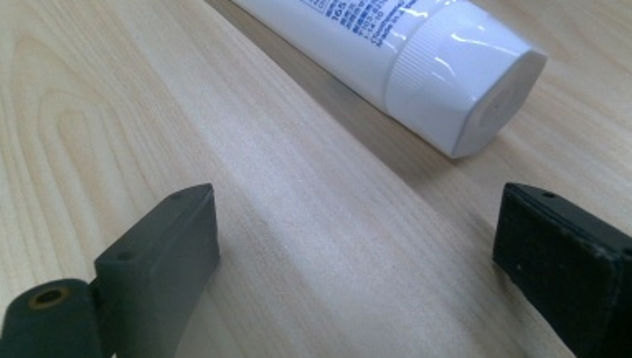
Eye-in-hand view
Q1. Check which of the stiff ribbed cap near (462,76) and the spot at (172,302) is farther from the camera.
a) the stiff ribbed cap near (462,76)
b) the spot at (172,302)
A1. a) the stiff ribbed cap near (462,76)

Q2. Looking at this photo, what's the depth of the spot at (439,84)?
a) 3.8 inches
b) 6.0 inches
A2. a) 3.8 inches

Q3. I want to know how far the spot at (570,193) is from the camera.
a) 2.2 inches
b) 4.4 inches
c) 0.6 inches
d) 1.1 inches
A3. b) 4.4 inches

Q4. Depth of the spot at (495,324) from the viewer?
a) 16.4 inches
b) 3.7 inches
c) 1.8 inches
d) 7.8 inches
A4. b) 3.7 inches

